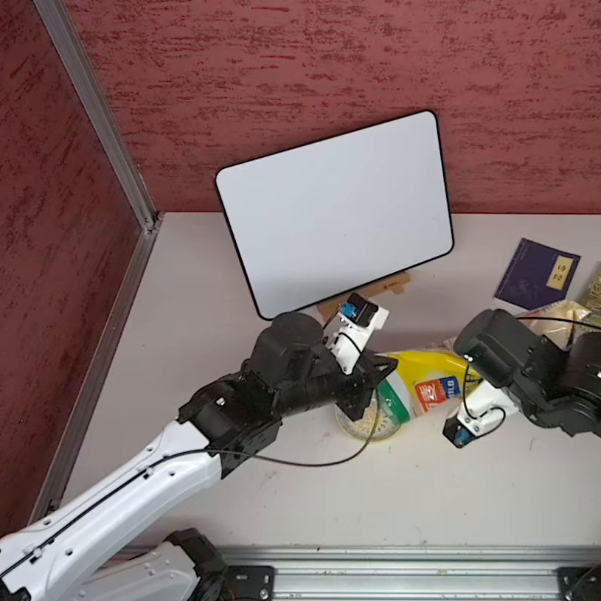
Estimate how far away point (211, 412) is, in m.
0.538
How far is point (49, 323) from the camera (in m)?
0.907
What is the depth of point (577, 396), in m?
0.454
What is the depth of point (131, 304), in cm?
108.1
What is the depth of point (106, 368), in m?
0.992
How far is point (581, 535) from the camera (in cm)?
83.6
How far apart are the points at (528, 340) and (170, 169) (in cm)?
93.8
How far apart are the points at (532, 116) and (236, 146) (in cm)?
61.2
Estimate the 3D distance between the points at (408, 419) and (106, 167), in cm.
81.8
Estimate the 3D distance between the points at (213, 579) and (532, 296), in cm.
74.6
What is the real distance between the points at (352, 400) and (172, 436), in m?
0.215
